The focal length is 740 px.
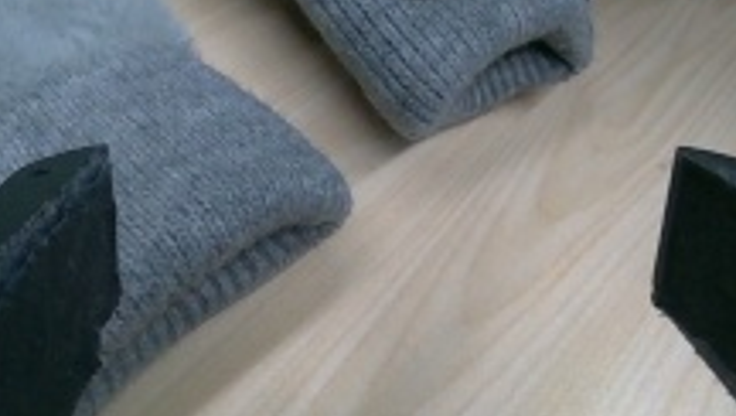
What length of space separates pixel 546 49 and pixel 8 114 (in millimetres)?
155

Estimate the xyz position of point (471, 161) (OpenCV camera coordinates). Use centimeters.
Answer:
(3.0, -1.4, 21.6)

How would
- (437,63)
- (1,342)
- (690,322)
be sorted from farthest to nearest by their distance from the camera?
(437,63) > (690,322) > (1,342)

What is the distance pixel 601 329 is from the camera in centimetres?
19.3

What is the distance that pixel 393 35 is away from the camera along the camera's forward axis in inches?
7.61

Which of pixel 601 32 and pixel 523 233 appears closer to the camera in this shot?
pixel 523 233

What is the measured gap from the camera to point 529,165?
0.724 feet

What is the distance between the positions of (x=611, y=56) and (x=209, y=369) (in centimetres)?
17.9

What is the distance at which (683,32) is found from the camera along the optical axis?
0.920 feet

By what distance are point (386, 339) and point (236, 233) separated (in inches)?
1.92

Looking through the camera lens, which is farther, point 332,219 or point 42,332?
point 332,219

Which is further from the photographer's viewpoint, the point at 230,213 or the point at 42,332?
the point at 230,213

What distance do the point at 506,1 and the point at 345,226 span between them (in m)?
0.08

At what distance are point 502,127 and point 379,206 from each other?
53 mm

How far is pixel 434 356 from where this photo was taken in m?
0.18

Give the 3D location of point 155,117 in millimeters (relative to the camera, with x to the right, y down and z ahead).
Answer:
(-47, -20, 160)

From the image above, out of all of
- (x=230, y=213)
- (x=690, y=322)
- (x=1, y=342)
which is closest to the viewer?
(x=1, y=342)

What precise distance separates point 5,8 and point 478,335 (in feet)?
0.46

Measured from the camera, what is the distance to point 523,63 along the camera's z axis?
225 mm

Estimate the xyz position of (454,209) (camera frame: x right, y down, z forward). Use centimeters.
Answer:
(2.3, 0.0, 20.4)

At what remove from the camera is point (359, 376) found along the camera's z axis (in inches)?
6.66

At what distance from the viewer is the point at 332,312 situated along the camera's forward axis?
0.18 m

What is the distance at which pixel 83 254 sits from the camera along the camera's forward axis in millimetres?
85
